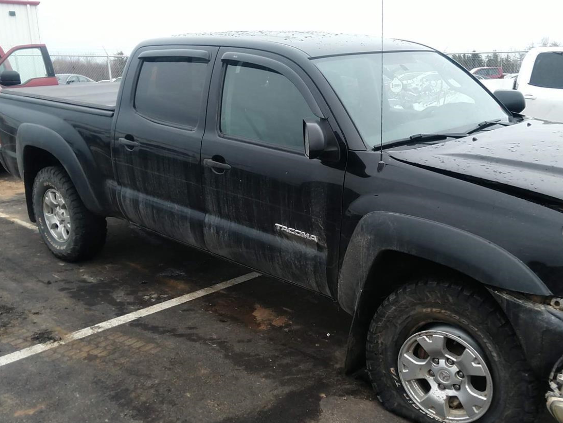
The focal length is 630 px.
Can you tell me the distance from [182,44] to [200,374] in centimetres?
225

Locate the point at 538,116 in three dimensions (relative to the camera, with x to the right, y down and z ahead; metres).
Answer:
(3.64, -1.35, 8.75)

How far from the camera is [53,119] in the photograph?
5.47 metres

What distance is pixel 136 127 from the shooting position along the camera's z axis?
4.67 meters

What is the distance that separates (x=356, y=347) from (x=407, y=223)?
85 cm

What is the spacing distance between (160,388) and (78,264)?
8.10 ft

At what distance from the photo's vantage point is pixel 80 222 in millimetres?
5491

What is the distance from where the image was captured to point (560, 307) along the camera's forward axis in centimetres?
254

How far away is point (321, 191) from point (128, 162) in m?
1.92

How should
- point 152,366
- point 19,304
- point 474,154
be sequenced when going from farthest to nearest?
point 19,304 > point 152,366 > point 474,154

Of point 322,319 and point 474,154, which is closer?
point 474,154

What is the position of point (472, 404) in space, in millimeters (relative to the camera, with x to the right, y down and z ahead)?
(901, 910, 2870)

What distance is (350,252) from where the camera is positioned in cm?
324

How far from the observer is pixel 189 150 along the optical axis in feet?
13.9

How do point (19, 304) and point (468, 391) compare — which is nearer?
point (468, 391)

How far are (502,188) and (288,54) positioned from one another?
157 cm

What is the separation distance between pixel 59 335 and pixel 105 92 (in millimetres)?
2732

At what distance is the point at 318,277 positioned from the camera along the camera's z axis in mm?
3560

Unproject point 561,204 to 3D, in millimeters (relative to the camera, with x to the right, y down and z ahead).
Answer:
(1178, -31, 2571)

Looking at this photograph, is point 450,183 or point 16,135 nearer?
point 450,183

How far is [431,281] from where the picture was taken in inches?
117

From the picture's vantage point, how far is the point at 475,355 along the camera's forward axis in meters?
2.79

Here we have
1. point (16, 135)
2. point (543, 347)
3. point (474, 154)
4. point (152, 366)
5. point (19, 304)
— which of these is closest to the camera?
point (543, 347)
